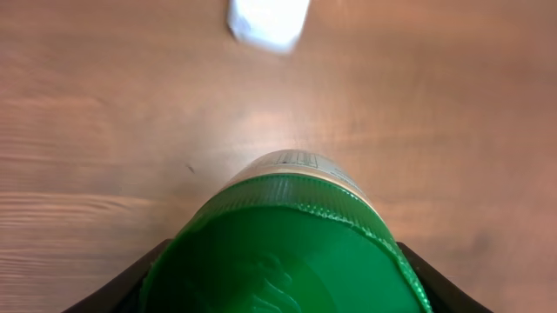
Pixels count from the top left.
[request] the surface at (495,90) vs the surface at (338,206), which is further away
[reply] the surface at (495,90)
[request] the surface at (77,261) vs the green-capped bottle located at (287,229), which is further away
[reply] the surface at (77,261)
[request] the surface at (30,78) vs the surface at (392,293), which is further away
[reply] the surface at (30,78)
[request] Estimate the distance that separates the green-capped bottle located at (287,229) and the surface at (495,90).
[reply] about 0.65 m
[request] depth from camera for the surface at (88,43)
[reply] about 0.37 m
